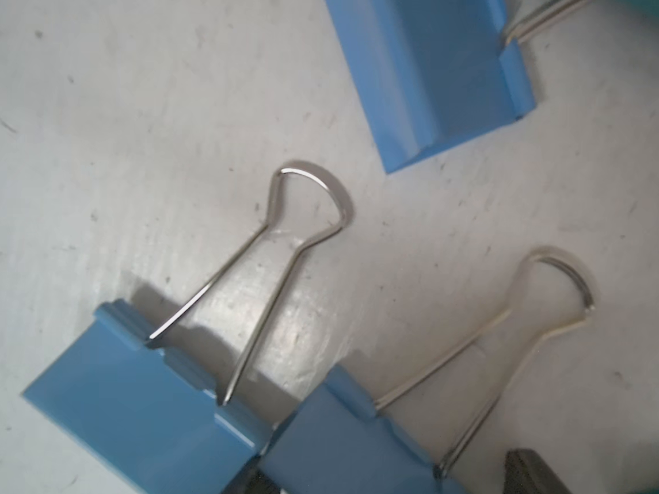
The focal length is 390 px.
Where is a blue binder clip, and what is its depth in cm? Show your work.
Position in the image: (125, 392)
Opposite edges: (105, 463), (345, 193)
Size in pixels = √((345 − 105)² + (463 − 193)²) = 361 px
Real size ≈ 8.0 cm
Depth = focal length × real size ÷ size in pixels = 390 × 8.0 ÷ 361 = 8.6 cm
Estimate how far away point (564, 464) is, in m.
0.094
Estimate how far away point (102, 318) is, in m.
0.092
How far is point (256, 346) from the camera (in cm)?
9.7
